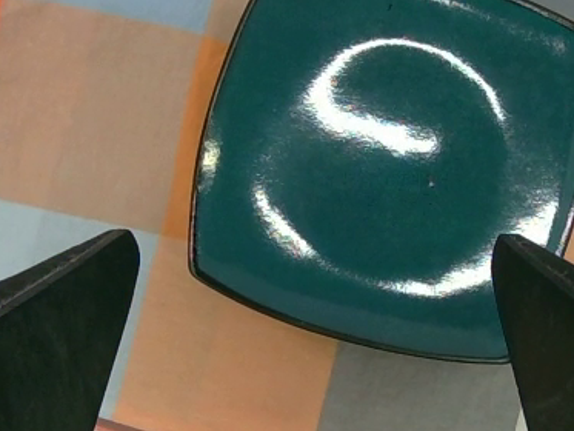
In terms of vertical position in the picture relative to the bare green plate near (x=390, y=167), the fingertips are further down.
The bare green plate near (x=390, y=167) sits 14.6 centimeters from the gripper's fingertips.
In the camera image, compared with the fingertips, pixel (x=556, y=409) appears lower.
